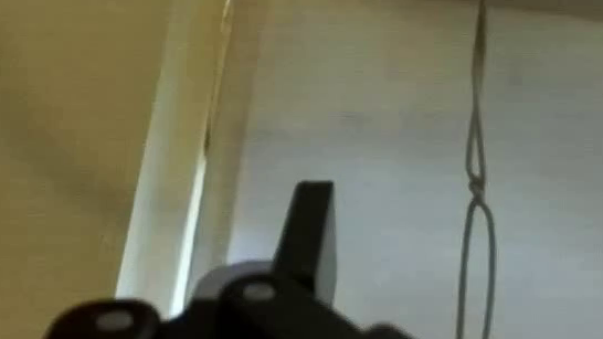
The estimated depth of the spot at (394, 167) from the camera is 21 cm.
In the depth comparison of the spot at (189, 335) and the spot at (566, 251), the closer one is the spot at (189, 335).
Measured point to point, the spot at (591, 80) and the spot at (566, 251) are 5 cm apart.
